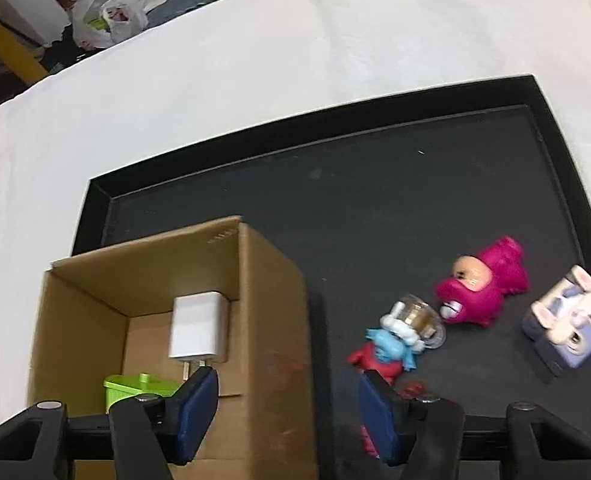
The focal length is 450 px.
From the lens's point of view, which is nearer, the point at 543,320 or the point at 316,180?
the point at 543,320

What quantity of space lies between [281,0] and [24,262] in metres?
0.43

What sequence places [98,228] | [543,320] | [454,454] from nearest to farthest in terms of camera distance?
[454,454]
[543,320]
[98,228]

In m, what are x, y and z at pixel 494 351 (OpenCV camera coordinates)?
(0.128, 0.070, 0.261)

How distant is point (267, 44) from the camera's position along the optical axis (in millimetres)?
460

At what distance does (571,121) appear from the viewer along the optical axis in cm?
30.7

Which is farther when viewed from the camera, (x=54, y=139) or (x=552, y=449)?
(x=54, y=139)

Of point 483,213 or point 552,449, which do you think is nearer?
point 552,449

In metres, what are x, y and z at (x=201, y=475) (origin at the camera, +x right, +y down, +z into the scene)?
(-0.062, 0.156, 0.264)

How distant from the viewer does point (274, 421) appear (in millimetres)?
206

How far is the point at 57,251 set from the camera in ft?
1.42

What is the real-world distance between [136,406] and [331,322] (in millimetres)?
225

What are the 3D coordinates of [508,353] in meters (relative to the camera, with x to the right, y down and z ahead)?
(0.137, 0.071, 0.257)

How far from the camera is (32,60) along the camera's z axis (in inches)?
44.97

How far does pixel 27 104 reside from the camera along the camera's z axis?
2.004ft

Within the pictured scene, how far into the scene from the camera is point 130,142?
0.47m

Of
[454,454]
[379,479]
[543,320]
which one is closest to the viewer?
[454,454]

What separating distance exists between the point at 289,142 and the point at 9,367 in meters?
0.36

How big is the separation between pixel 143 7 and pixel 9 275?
1398 mm

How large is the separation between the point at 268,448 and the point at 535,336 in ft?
0.56

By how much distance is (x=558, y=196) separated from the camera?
0.29 m

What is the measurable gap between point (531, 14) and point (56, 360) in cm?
51.1

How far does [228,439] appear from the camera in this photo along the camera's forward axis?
274 mm
